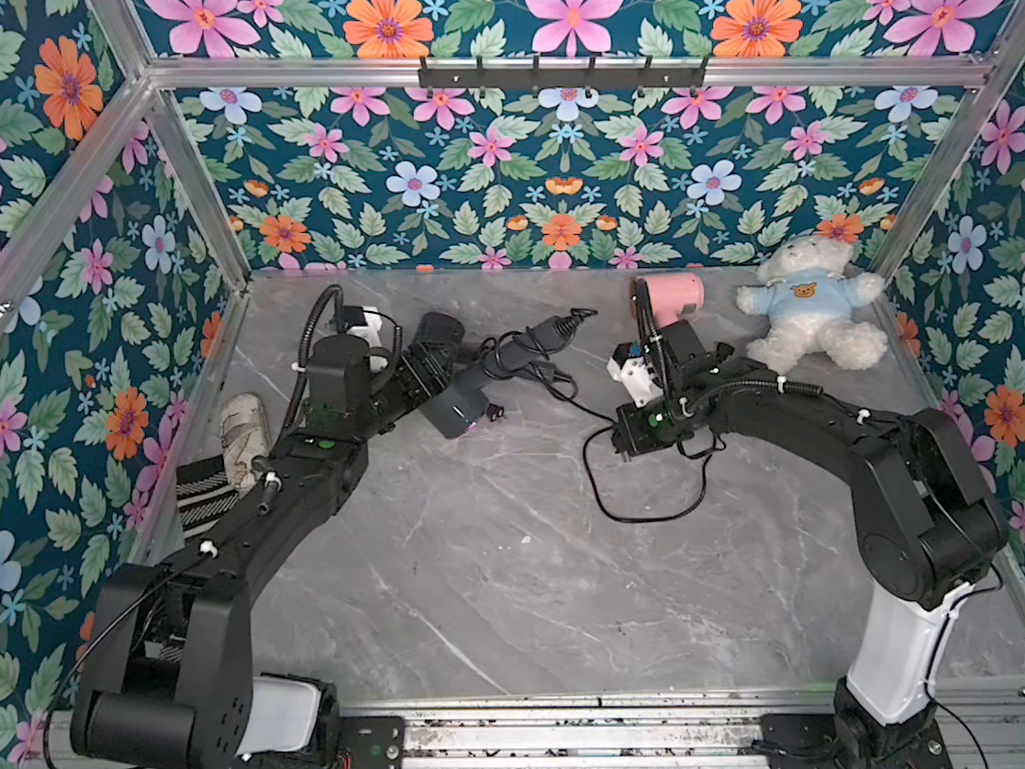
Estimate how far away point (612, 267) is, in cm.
126.5
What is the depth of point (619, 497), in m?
0.960
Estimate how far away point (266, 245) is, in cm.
121.6
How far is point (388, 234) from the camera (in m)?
1.196
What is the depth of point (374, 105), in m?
1.007
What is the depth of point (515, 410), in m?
1.045
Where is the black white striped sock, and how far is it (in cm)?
(194, 479), 96.2 cm
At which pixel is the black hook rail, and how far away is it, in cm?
(480, 78), 93.4 cm
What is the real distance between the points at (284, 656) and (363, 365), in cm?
41.2
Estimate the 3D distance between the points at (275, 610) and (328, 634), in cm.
8.0
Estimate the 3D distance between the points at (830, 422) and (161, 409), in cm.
94.7
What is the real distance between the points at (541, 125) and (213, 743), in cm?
87.3
